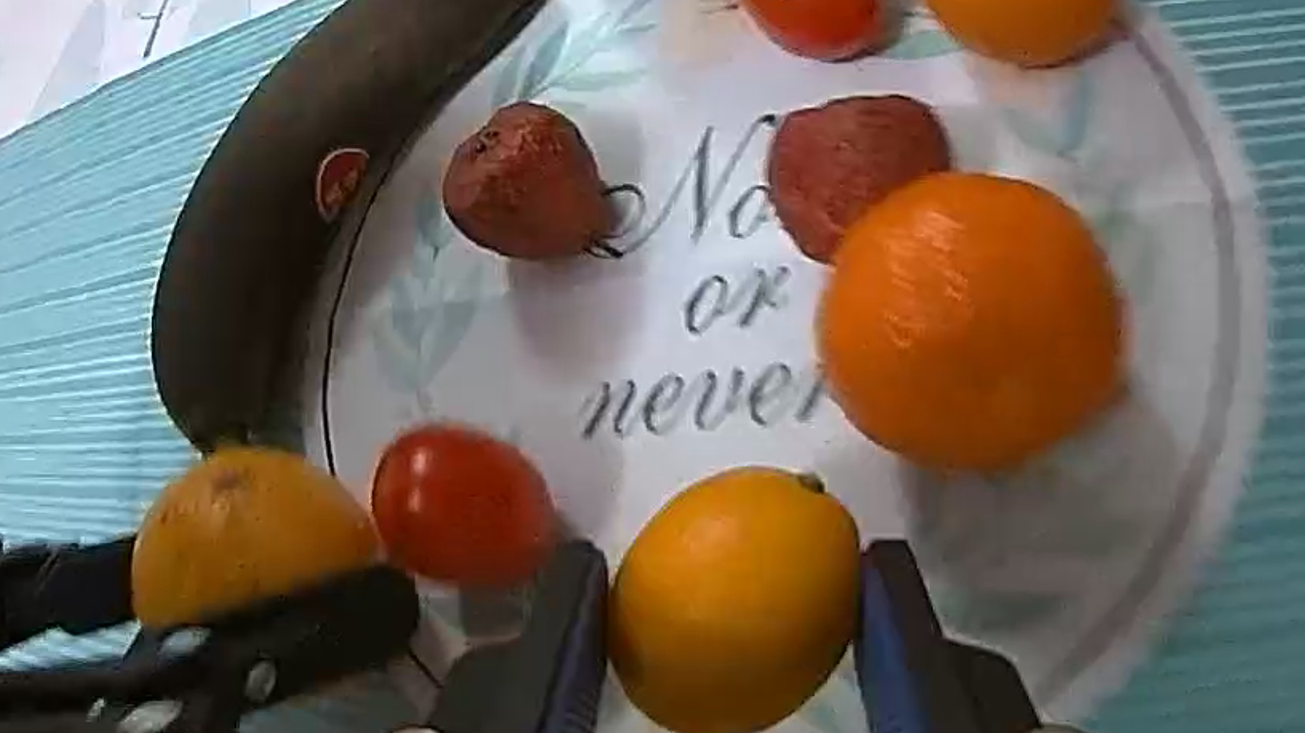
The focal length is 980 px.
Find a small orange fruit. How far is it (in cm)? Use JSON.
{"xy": [968, 328], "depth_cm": 12.8}
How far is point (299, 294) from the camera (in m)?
0.218
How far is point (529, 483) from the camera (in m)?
0.168
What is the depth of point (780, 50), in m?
0.199
